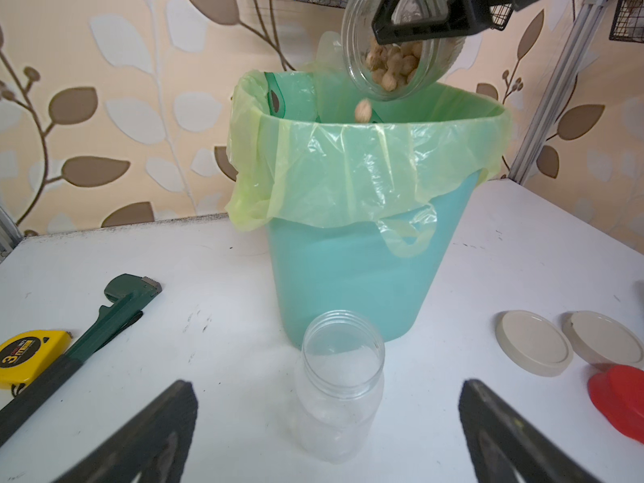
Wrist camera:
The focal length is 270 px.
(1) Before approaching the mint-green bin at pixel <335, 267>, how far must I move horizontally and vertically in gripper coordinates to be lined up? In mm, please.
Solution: 7 mm to the right; 36 mm down
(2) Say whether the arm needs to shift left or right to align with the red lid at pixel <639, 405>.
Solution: right
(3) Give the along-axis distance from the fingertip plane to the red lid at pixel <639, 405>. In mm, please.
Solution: approximately 109 mm
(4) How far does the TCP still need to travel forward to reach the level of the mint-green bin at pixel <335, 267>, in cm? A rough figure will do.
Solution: approximately 13 cm
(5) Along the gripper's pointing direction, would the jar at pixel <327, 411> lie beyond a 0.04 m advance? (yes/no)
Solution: yes
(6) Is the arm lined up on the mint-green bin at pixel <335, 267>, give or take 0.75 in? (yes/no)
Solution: no
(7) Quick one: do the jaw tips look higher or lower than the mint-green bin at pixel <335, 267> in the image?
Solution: lower
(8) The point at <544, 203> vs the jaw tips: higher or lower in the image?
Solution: higher
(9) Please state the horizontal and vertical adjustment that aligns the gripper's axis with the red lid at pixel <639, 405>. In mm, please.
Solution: 315 mm to the right; 173 mm down
